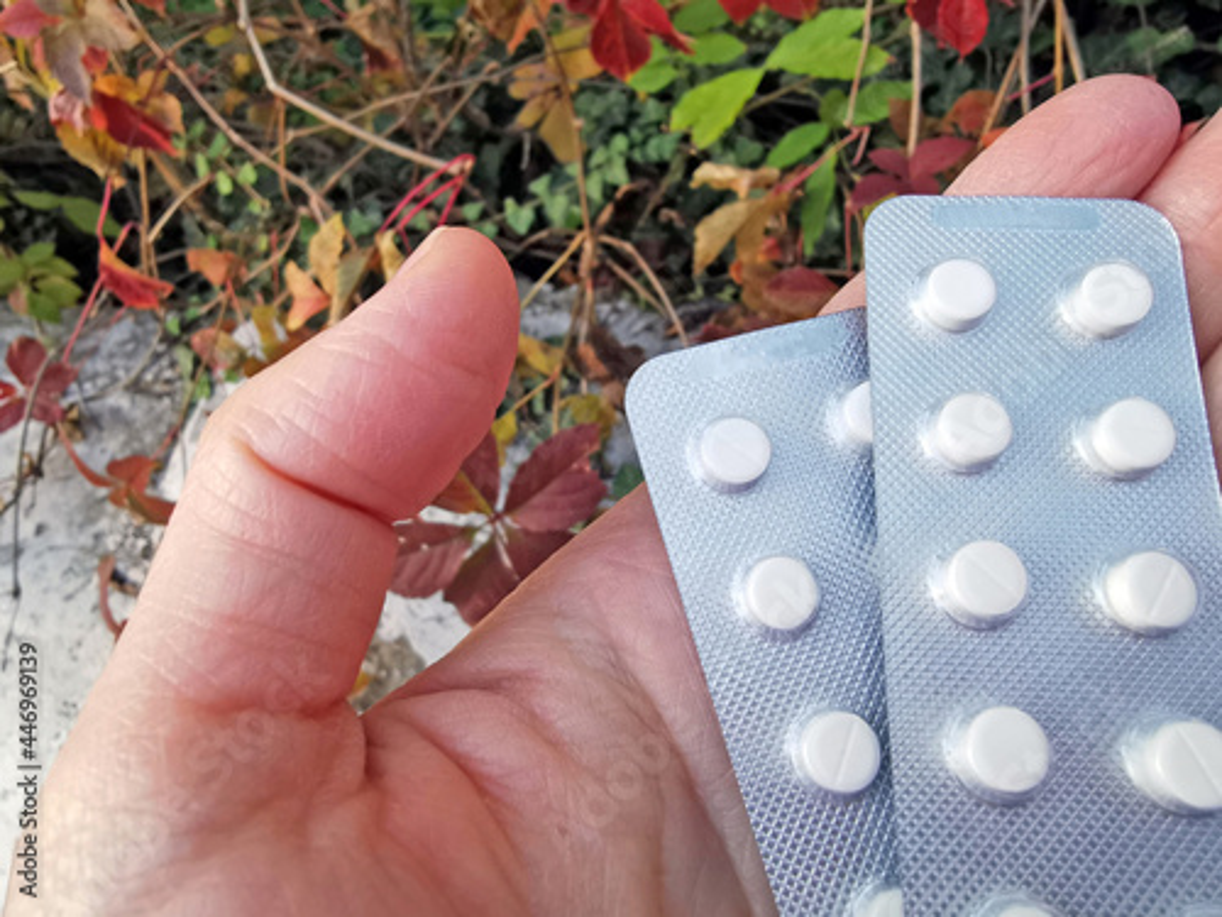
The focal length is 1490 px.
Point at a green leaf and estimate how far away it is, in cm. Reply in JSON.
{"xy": [827, 47], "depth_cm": 46.4}
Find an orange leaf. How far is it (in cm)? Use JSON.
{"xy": [130, 123], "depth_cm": 46.6}
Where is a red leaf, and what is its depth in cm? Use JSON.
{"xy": [563, 502], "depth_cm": 41.3}
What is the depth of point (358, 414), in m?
0.339
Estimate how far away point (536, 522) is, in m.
0.413
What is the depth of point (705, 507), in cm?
38.4
